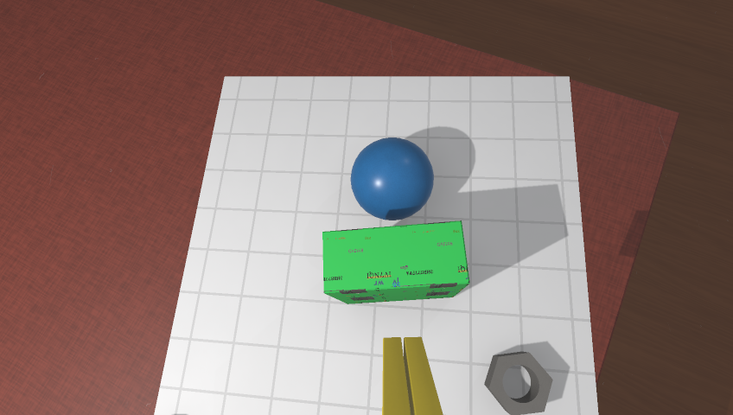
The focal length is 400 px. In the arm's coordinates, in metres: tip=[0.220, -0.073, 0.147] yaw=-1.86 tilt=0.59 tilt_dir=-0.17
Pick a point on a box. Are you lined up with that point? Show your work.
Box: at (395, 263)
Where the gripper would land: (406, 347)
Error right in the picture ≈ -0.004 m
Error up in the picture ≈ 0.051 m
Picture right, in the arm's axes = (cos(yaw), sin(yaw)) = (cos(-1.86), sin(-1.86)) = (-0.285, -0.958)
Picture up, in the arm's axes = (-sin(yaw), cos(yaw)) = (0.958, -0.285)
Move = error right * picture right + error up * picture up = -0.004 * (-0.285, -0.958) + 0.051 * (0.958, -0.285) = (0.050, -0.011) m
Goal = tip + move = (0.220, -0.073) + (0.050, -0.011) = (0.270, -0.084) m
Length of the move = sqrt(0.050^2 + (-0.011)^2) = 0.051 m
Lined up (within 0.02 m)? 0.051 >= 0.02, so no
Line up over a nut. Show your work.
Nut: at (536, 388)
Where the gripper would land: (406, 347)
Error right in the picture ≈ 0.090 m
Error up in the picture ≈ -0.029 m
Picture right, in the arm's axes = (cos(yaw), sin(yaw)) = (cos(-1.86), sin(-1.86)) = (-0.285, -0.958)
Picture up, in the arm's axes = (-sin(yaw), cos(yaw)) = (0.958, -0.285)
Move = error right * picture right + error up * picture up = 0.090 * (-0.285, -0.958) + (-0.029) * (0.958, -0.285) = (-0.053, -0.078) m
Goal = tip + move = (0.220, -0.073) + (-0.053, -0.078) = (0.167, -0.151) m
Length of the move = sqrt((-0.053)^2 + (-0.078)^2) = 0.094 m
Already lined up (within 0.02 m)? 0.094 >= 0.02, so no
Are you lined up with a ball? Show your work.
Ball: at (391, 178)
Where the gripper would land: (406, 347)
Error right in the picture ≈ -0.005 m
Error up in the picture ≈ 0.118 m
Picture right, in the arm's axes = (cos(yaw), sin(yaw)) = (cos(-1.86), sin(-1.86)) = (-0.285, -0.958)
Picture up, in the arm's axes = (-sin(yaw), cos(yaw)) = (0.958, -0.285)
Move = error right * picture right + error up * picture up = -0.005 * (-0.285, -0.958) + 0.118 * (0.958, -0.285) = (0.114, -0.029) m
Goal = tip + move = (0.220, -0.073) + (0.114, -0.029) = (0.334, -0.102) m
Length of the move = sqrt(0.114^2 + (-0.029)^2) = 0.118 m
Lined up (within 0.02 m)? 0.118 >= 0.02, so no
